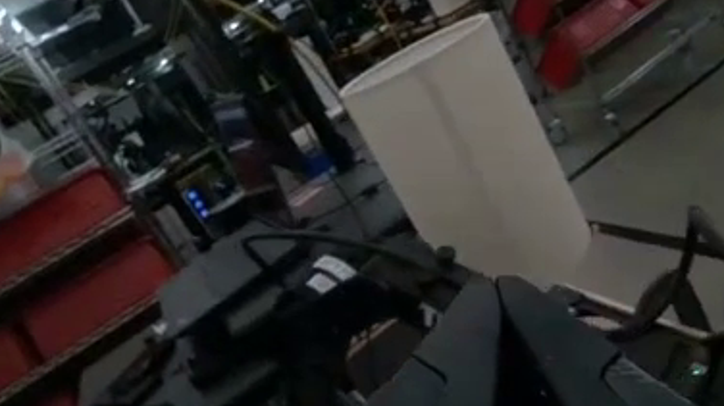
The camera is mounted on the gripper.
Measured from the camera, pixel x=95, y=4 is 582 cm away.
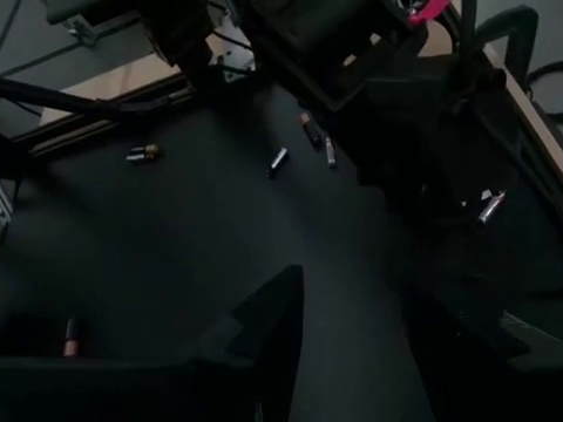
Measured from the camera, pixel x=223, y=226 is 49 cm away.
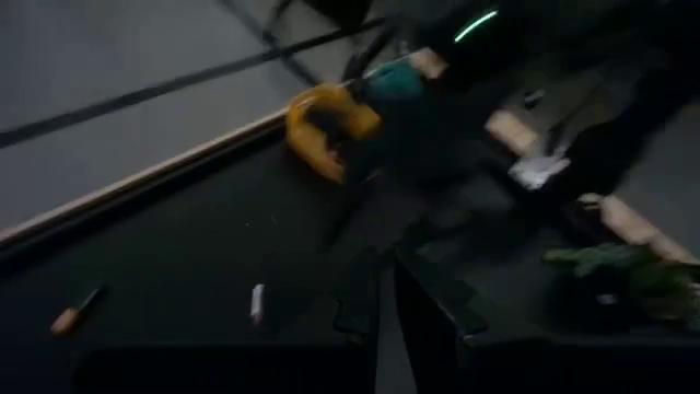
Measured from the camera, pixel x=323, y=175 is 50 cm away.
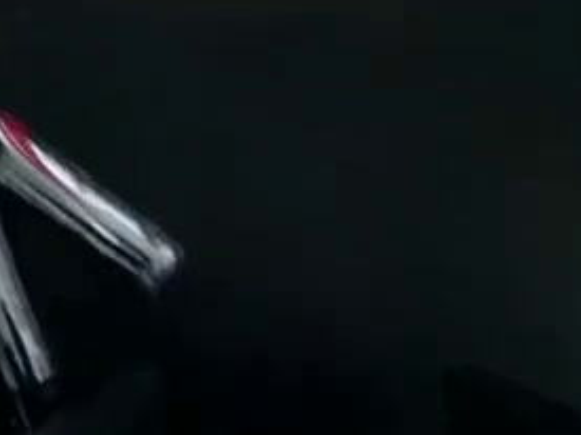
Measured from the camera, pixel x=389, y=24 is 13 cm away.
